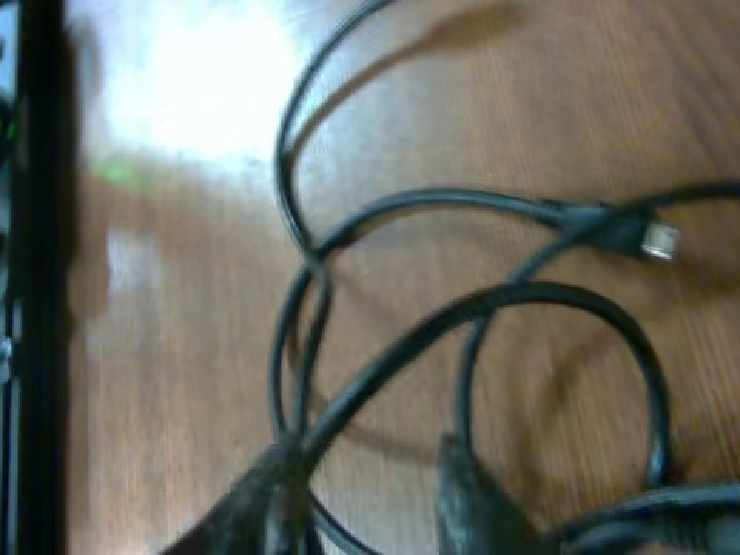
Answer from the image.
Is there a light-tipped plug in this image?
Yes.
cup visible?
No.
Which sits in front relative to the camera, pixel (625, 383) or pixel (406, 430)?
Pixel (625, 383).
